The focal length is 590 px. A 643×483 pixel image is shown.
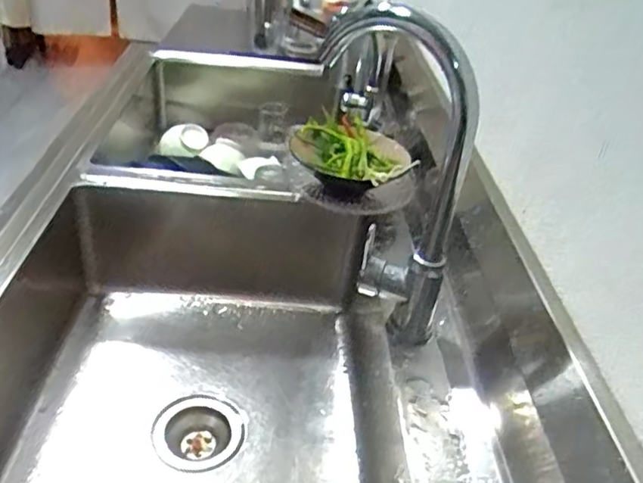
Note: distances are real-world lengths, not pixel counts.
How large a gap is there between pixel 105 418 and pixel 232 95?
828 millimetres

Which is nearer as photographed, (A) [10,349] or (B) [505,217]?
(B) [505,217]

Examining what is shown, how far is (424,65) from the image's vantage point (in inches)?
41.02

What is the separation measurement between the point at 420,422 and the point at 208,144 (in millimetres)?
816

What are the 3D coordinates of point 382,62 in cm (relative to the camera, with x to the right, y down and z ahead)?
(11.1, -32.6, 107.6)

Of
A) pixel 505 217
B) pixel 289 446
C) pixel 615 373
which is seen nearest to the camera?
pixel 615 373

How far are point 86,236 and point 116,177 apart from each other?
9.9 cm

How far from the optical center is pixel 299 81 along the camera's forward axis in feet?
4.05

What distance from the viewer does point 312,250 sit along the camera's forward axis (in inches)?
34.67

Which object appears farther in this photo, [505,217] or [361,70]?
[361,70]

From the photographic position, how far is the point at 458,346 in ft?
2.02

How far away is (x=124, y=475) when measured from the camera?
671 mm

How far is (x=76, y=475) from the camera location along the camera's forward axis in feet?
2.16

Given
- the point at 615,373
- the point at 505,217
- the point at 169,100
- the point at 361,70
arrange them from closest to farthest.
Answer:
the point at 615,373, the point at 505,217, the point at 361,70, the point at 169,100

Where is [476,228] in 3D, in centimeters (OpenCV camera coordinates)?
(17.1, -1.5, 65.0)

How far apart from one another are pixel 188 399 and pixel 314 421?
16.1 cm

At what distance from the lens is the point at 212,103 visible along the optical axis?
135.4cm

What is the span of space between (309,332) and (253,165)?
402 mm

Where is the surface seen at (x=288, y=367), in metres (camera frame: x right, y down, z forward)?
(-0.045, 0.171, 0.803)

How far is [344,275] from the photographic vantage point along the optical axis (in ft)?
2.91

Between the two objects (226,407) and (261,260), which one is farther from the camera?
(261,260)

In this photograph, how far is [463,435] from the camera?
0.52 metres

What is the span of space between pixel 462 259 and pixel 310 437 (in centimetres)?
28.4
